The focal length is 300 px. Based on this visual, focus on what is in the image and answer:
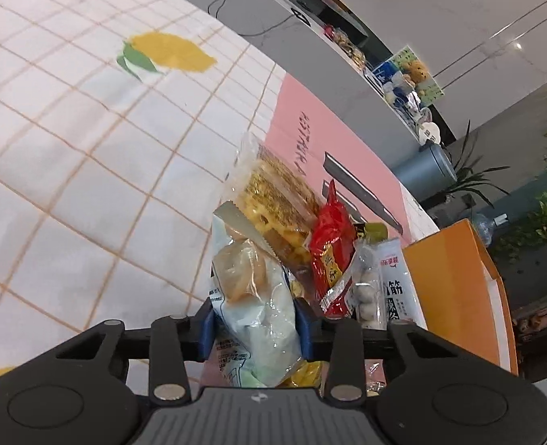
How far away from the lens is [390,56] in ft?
4.674

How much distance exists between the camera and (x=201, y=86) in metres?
0.269

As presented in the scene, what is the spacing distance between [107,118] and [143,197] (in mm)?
69

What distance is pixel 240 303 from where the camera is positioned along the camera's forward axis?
0.121 meters

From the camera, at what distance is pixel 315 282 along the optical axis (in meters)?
0.200

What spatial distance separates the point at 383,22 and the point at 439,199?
3.858 ft

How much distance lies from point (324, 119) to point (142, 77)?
0.279 m

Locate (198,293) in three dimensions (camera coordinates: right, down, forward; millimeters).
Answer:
(-46, 43, 177)

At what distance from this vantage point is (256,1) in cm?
107.6

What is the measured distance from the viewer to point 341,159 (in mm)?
398

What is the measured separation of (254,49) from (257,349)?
1.374 feet

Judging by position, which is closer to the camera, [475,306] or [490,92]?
[475,306]

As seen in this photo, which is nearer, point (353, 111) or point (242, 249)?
point (242, 249)

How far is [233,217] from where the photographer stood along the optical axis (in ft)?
0.468

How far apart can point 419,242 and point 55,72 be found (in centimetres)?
42.0

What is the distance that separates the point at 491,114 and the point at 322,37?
4.031 feet

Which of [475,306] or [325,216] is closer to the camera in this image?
[325,216]

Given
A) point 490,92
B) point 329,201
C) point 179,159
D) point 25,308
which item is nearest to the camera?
point 25,308

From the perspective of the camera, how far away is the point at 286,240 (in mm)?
210

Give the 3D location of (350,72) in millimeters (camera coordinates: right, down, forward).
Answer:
(373, -723, 1287)

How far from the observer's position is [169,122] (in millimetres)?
221

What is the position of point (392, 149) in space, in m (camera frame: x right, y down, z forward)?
(0.669, -0.413, 1.573)

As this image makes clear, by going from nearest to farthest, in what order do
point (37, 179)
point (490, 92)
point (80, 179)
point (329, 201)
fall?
1. point (37, 179)
2. point (80, 179)
3. point (329, 201)
4. point (490, 92)
